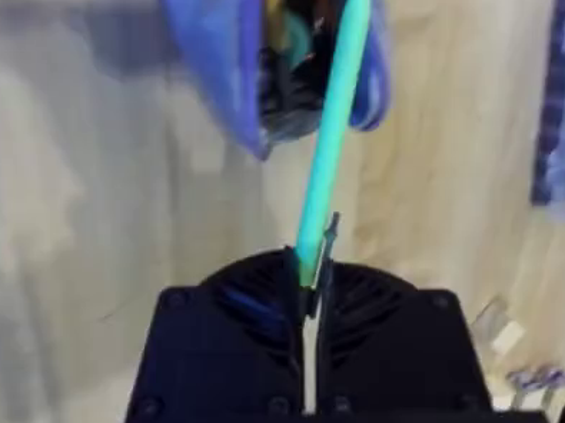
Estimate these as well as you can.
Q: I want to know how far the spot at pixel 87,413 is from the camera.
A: 37.7 cm
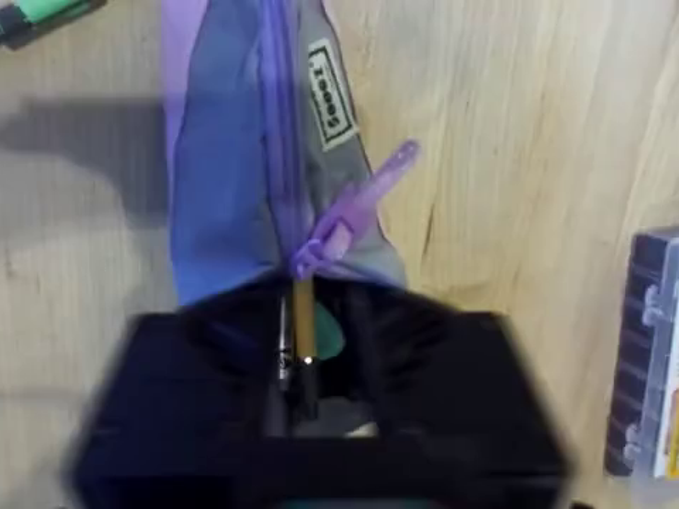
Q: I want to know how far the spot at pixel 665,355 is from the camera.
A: 33.7 cm
